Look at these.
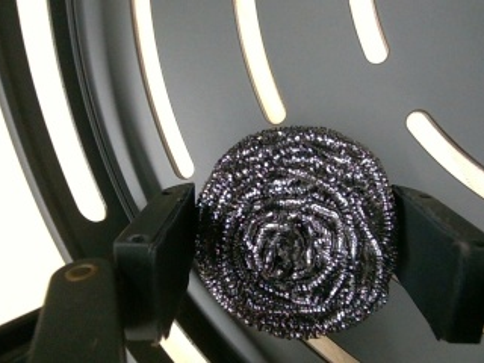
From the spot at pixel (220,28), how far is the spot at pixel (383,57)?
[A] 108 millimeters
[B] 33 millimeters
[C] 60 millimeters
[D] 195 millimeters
[C] 60 millimeters
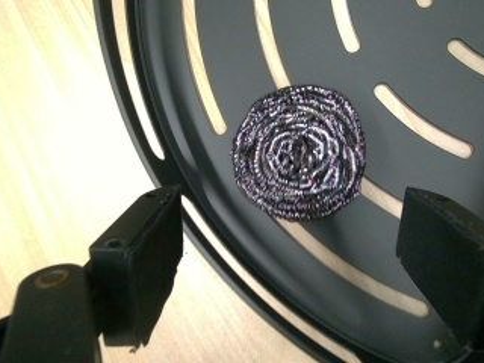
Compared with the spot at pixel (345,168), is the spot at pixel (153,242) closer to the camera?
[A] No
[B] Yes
[B] Yes
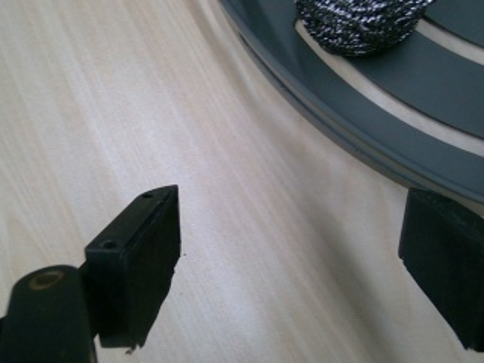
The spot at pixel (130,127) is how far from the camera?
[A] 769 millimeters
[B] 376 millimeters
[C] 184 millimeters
[C] 184 millimeters
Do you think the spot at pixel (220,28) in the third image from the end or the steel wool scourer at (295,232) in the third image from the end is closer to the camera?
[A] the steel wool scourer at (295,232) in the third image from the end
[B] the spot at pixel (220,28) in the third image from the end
[A] the steel wool scourer at (295,232) in the third image from the end
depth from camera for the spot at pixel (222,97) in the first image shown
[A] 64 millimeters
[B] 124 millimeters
[B] 124 millimeters
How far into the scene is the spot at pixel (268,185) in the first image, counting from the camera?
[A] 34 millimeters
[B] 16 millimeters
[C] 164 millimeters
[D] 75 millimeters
[D] 75 millimeters
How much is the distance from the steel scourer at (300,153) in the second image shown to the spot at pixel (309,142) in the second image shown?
6 millimeters
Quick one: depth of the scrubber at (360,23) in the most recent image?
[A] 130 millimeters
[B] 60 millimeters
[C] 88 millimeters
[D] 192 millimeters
[A] 130 millimeters
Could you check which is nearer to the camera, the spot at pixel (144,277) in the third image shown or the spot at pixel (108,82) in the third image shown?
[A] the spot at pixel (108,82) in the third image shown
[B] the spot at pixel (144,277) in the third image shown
[B] the spot at pixel (144,277) in the third image shown
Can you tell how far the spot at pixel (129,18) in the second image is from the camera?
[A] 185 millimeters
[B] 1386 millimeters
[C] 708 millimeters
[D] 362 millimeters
[A] 185 millimeters
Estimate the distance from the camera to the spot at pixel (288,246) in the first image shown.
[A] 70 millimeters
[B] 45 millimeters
[A] 70 millimeters
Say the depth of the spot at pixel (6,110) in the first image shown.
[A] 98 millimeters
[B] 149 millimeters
[A] 98 millimeters
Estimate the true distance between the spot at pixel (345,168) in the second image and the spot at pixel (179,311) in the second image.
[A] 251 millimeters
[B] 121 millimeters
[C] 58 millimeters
[B] 121 millimeters
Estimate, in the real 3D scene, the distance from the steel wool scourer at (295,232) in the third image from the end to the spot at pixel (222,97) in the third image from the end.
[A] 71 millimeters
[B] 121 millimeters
[A] 71 millimeters
